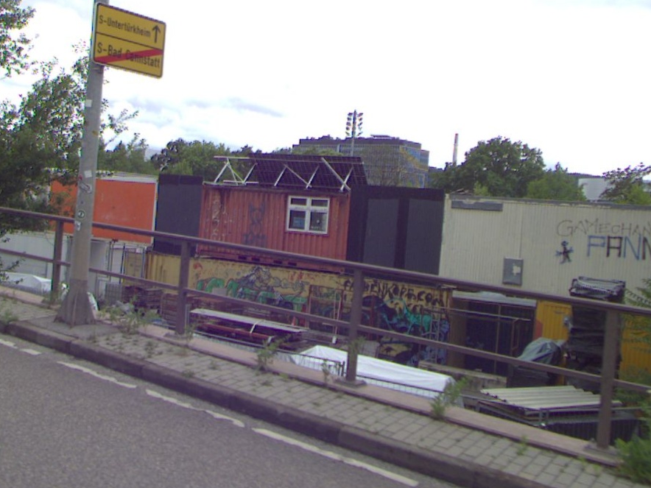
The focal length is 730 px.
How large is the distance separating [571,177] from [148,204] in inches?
2381

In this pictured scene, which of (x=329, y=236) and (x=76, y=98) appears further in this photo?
(x=329, y=236)

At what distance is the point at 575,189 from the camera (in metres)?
77.9

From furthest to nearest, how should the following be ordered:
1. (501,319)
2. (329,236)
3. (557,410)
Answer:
(329,236) > (501,319) > (557,410)

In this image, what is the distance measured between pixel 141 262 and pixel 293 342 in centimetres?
1472

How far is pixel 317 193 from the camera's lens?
25.5 m

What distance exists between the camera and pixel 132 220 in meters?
28.6

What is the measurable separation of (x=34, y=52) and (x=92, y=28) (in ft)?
41.3

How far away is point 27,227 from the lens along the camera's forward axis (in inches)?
615

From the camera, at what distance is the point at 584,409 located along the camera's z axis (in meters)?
14.0

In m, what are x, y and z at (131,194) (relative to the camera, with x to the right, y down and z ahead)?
(-7.85, -1.92, 28.63)

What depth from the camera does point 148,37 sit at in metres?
7.60

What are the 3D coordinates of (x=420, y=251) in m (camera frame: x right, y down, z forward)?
(2.99, 0.21, 23.79)

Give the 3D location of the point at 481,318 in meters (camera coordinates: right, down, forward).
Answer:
(4.45, 2.06, 21.87)

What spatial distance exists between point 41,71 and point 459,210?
13.5 metres

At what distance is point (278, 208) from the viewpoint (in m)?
25.9

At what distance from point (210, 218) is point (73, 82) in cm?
1192

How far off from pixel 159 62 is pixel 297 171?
19550 millimetres

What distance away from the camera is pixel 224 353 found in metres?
15.3

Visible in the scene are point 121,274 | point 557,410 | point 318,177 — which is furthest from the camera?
point 121,274

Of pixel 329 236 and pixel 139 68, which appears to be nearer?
pixel 139 68

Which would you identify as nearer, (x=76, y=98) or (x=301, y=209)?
(x=76, y=98)

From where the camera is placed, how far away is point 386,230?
2427cm
